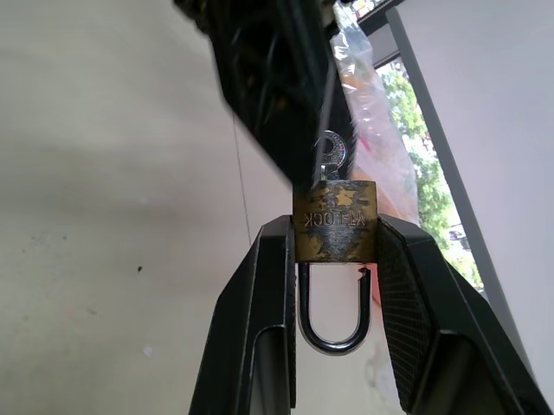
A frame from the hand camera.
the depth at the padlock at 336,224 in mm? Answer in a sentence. The depth is 95 mm.
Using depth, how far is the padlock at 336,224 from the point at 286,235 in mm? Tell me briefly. Estimated: 18 mm.
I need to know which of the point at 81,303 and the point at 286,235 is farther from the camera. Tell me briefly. the point at 81,303
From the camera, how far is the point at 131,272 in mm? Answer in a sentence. I'd estimate 206 mm.
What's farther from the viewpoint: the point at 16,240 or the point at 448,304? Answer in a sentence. The point at 16,240 lies farther out.
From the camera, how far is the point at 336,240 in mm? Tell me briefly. Depth: 94 mm.
